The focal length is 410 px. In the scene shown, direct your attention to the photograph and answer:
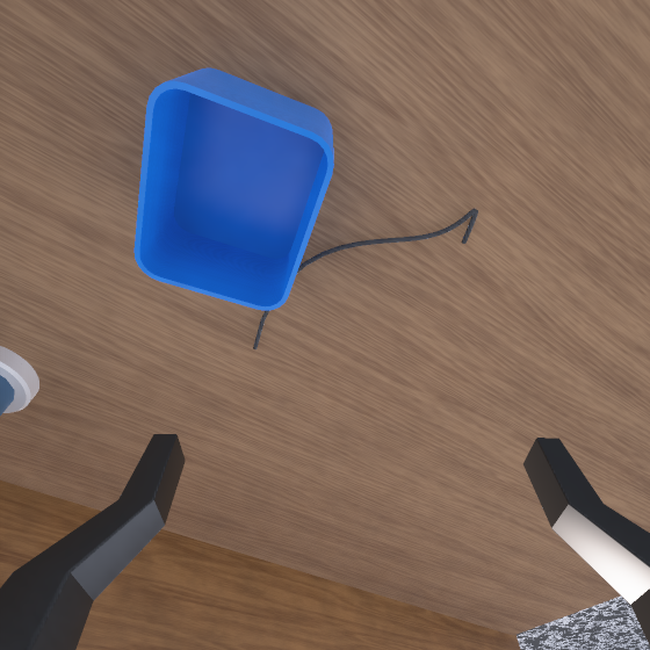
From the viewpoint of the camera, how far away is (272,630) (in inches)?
24.76

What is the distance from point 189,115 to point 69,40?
0.273 feet

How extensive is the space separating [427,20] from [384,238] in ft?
0.486

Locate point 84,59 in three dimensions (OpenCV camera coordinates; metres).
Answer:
(-0.160, -0.176, 0.272)

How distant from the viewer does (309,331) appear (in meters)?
0.406

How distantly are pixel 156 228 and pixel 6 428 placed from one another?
388mm

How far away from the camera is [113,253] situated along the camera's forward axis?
14.04 inches

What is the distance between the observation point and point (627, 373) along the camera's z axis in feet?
1.429

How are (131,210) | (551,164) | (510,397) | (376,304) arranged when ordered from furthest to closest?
1. (510,397)
2. (376,304)
3. (131,210)
4. (551,164)

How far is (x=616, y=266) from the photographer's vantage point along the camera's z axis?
14.19 inches

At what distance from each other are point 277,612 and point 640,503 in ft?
1.857

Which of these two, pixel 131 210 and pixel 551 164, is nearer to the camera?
pixel 551 164

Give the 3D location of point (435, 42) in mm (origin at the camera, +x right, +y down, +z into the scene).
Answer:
(72, -183, 265)

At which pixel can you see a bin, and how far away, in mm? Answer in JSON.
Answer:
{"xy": [230, 187], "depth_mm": 319}

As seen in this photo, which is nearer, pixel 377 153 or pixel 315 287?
pixel 377 153

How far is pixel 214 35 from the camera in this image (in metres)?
0.264

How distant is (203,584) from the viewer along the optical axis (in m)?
0.618

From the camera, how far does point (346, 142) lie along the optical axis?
0.989ft
